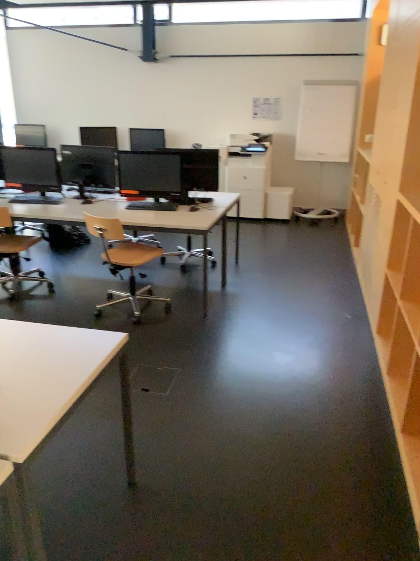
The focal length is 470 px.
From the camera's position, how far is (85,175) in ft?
14.8

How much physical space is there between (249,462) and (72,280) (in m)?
2.80

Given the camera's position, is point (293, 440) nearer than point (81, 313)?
Yes

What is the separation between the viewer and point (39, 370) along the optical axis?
1577mm

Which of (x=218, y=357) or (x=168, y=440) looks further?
(x=218, y=357)

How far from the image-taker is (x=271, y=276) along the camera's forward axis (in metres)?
4.48

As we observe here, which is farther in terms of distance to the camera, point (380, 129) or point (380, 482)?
point (380, 129)

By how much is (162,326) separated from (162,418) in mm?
1087

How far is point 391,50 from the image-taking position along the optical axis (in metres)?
3.54

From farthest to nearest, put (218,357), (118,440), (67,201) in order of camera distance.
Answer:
(67,201) > (218,357) > (118,440)

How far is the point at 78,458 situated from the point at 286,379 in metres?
1.29

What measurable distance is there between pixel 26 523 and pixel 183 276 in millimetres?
3301

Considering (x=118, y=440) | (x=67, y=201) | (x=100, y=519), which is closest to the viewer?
(x=100, y=519)

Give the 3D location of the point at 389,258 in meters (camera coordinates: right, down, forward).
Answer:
(1.21, -0.11, 3.12)

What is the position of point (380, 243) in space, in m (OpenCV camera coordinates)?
(1.27, -0.23, 3.43)

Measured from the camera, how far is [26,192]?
4.18 m

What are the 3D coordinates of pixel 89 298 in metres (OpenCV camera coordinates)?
(-1.02, 0.20, 3.98)

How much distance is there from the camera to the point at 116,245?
3.66 m

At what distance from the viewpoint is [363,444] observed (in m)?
2.30

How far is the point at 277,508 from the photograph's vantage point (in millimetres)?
1933

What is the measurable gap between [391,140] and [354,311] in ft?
4.39

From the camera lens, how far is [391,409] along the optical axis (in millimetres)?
2541

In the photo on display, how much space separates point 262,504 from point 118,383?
119 cm
